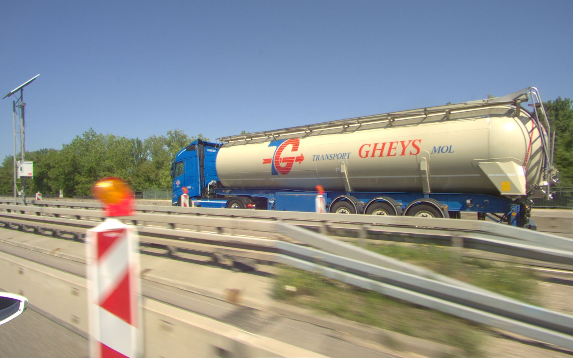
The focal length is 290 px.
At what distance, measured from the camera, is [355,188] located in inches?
415

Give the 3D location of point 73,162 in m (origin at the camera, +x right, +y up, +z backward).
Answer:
(-36.56, 3.57, -50.25)

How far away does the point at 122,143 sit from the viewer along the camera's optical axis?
2148 inches

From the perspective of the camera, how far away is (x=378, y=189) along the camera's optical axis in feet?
33.0

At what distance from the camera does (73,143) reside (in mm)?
53704

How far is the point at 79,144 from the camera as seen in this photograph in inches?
2083

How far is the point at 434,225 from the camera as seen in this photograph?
5.21m

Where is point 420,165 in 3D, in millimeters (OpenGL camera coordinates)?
(3949, 546, -8671)

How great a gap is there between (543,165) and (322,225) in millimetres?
5839

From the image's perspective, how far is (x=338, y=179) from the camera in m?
10.5

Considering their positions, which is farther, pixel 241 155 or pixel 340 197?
pixel 241 155

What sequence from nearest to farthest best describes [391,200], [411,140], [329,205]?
[411,140] < [391,200] < [329,205]

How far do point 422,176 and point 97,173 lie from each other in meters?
58.0

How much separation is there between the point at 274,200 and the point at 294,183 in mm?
2659

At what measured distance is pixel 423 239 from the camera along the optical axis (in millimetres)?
5657

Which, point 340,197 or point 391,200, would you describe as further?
point 340,197

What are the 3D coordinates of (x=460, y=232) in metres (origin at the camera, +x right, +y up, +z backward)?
(2.96, -0.79, -5.01)

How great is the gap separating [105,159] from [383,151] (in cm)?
5902

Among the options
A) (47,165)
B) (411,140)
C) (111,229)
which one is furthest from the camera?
(47,165)

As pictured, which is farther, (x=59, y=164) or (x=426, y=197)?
(x=59, y=164)

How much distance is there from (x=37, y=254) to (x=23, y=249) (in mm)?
1091

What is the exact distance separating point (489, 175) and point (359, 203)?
365 centimetres

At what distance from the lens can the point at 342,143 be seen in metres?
10.2
